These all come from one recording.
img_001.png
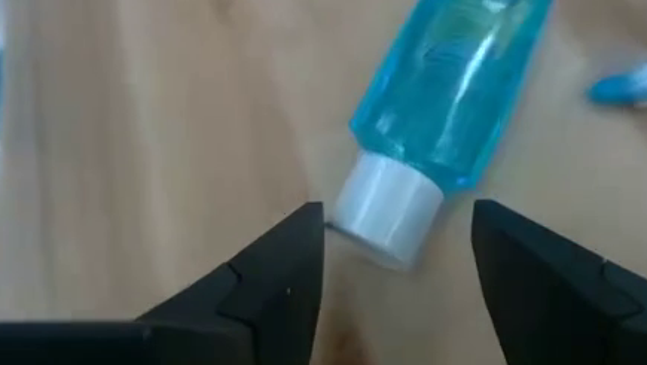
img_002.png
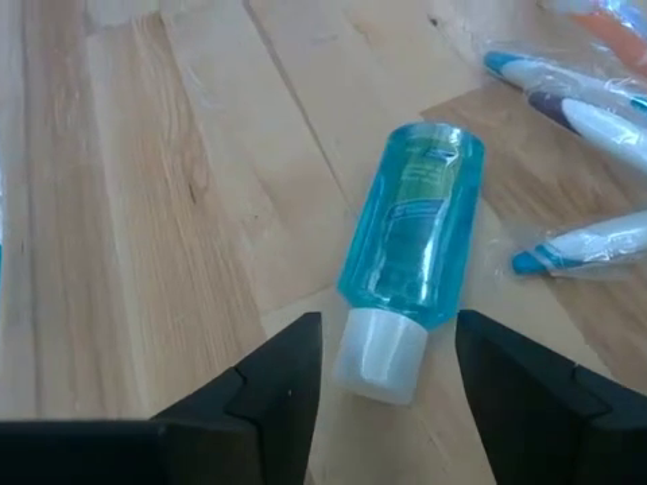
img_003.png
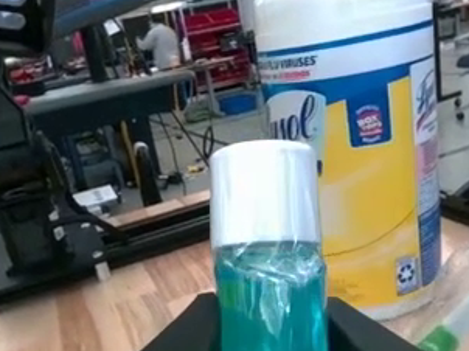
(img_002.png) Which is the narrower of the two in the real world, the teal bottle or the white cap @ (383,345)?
The white cap.
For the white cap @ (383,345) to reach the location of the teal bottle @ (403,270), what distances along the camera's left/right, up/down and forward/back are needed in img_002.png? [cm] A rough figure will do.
1 cm to the right, then 2 cm up, then 1 cm forward.
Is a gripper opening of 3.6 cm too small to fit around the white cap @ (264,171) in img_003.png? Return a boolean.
False
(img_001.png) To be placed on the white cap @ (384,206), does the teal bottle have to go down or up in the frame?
Down.
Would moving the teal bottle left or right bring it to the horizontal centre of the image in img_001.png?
Left.
